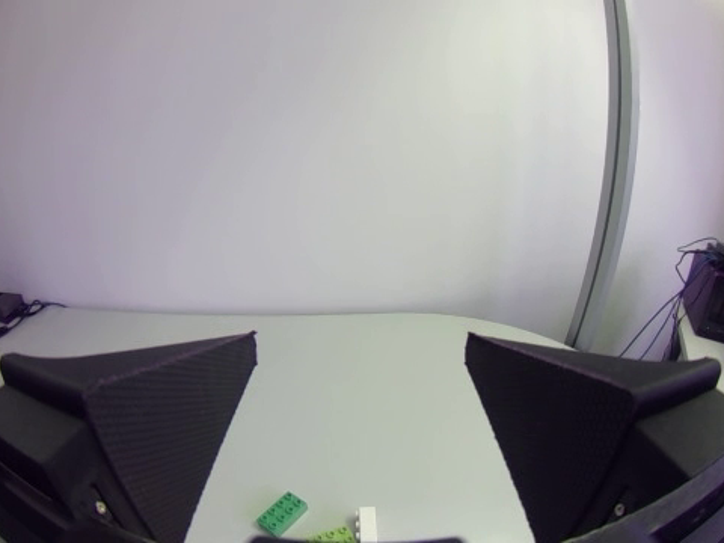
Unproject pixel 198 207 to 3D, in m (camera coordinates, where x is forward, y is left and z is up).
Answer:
(0.721, 0.379, 0.144)

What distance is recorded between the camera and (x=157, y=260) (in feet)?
2.50

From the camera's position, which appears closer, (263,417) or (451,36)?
(263,417)

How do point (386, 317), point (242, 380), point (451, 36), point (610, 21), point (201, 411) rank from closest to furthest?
point (201, 411), point (242, 380), point (610, 21), point (451, 36), point (386, 317)

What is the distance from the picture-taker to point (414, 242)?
79.8 cm

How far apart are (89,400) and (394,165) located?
734 millimetres

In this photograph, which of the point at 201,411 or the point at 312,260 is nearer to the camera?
the point at 201,411

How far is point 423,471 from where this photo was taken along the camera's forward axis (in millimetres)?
425

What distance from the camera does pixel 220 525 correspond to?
32.4 cm

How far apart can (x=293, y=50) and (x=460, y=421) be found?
777 millimetres

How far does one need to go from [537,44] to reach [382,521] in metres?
0.98

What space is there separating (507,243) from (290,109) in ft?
2.00

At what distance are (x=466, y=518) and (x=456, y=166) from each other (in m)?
0.68

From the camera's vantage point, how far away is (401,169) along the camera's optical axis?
2.386 ft

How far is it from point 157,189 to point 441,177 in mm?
664

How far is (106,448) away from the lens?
0.04m

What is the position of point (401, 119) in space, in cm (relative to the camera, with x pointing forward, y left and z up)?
(68.1, -8.5, 32.3)

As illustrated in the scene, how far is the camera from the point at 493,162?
2.403 ft

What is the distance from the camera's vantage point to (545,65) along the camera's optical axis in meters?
0.64

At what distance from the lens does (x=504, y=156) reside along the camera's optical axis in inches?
28.62

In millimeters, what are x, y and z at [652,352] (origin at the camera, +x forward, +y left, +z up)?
(1053, -1241, -368)

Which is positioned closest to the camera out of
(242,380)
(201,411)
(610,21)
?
(201,411)

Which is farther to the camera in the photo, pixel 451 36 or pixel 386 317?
pixel 386 317
